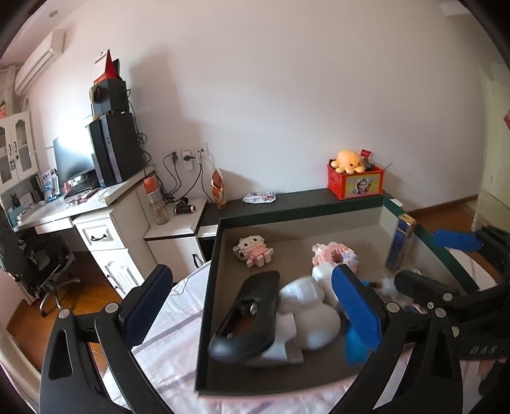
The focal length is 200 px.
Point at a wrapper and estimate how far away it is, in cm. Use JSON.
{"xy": [258, 197], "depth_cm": 117.9}
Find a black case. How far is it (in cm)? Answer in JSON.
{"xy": [245, 315], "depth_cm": 14.4}
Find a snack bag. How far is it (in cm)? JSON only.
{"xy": [219, 191], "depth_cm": 112.4}
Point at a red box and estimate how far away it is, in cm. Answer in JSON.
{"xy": [355, 183], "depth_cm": 101.3}
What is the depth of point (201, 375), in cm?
9.7
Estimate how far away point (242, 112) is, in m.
1.04
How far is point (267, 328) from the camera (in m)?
0.11
